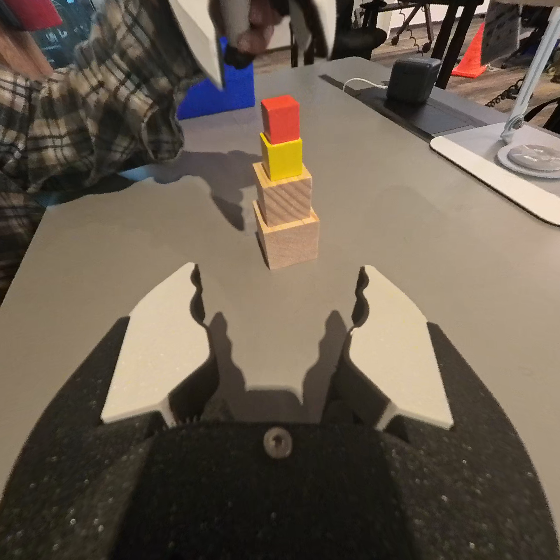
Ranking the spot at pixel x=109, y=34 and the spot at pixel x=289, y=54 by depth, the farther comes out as the spot at pixel x=289, y=54.
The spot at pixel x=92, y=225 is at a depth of 308 mm.
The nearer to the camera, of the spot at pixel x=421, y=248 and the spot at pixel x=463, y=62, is the spot at pixel x=421, y=248.
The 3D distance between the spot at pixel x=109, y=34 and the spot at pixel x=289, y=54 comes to 5142 mm.
